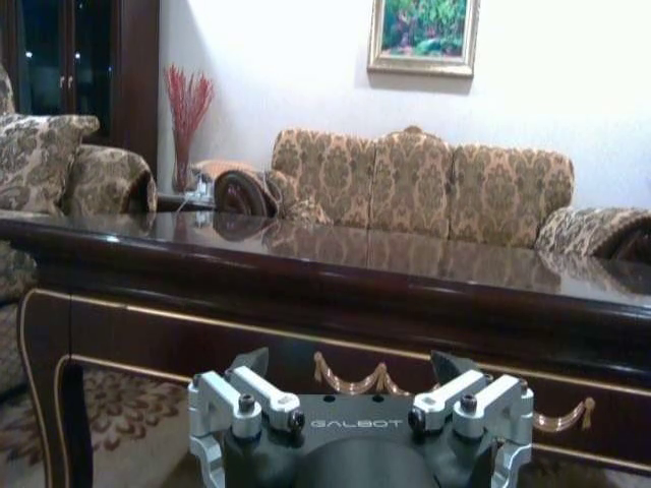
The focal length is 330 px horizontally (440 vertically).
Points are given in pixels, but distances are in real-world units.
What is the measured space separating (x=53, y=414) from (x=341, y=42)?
8.448 ft

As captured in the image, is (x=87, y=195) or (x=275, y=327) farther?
(x=87, y=195)

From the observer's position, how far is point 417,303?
0.538 meters

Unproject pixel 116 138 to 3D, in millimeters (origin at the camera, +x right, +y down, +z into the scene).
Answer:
(-1642, -653, 2546)

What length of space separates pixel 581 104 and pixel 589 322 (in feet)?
8.387

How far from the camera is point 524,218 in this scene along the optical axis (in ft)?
7.079

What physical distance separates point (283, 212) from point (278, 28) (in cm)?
149.6

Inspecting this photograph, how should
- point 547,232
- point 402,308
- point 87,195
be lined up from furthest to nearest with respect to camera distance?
point 547,232 → point 87,195 → point 402,308

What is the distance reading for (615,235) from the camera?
5.073 feet

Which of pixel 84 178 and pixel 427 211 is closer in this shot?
pixel 84 178

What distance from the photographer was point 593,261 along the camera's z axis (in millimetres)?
1024

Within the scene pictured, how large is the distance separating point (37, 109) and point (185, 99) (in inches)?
45.18

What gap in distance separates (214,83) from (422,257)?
2654mm

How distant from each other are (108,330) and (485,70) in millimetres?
2716

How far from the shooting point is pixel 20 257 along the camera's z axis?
3.302 feet

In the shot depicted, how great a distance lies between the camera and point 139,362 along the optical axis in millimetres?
647

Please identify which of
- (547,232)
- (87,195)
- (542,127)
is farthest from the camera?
(542,127)

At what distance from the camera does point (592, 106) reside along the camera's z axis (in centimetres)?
239.1

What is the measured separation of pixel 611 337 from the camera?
0.504 meters

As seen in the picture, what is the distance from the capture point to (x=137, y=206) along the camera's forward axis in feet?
4.914

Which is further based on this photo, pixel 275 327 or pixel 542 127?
pixel 542 127

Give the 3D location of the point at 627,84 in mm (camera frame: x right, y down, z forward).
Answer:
(2141, -892, 2348)

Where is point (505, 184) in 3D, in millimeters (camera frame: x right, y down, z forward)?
(1180, -332, 2190)
